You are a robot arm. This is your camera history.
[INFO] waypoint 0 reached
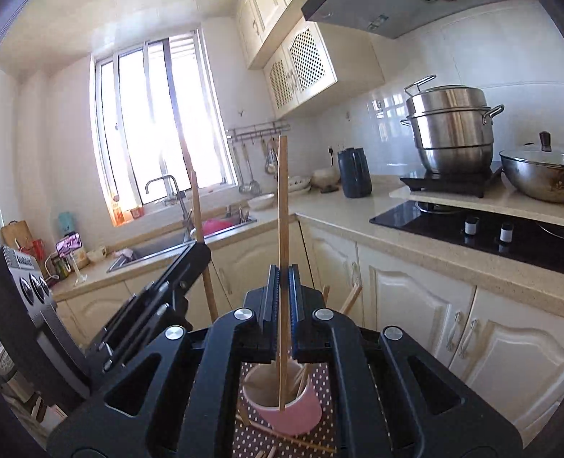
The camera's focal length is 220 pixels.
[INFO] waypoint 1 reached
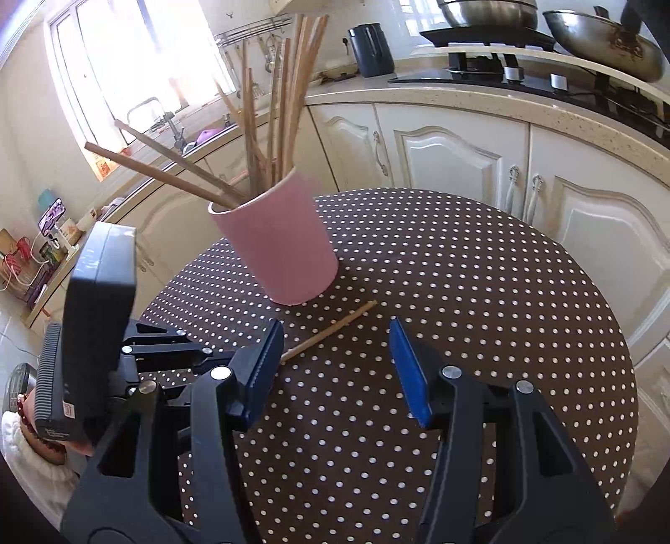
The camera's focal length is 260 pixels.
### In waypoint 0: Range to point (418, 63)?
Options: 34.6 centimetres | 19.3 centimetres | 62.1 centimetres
62.1 centimetres

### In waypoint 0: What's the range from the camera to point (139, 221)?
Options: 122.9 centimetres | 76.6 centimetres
122.9 centimetres

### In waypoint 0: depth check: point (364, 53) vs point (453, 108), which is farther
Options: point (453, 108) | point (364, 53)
point (364, 53)

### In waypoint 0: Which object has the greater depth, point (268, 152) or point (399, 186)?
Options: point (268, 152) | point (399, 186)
point (268, 152)

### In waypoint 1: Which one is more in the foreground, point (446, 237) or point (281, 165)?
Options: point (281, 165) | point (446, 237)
point (281, 165)

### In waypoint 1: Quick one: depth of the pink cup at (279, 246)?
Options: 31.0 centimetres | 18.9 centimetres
18.9 centimetres

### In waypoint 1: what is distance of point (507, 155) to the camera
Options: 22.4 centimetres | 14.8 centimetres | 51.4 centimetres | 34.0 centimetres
34.0 centimetres

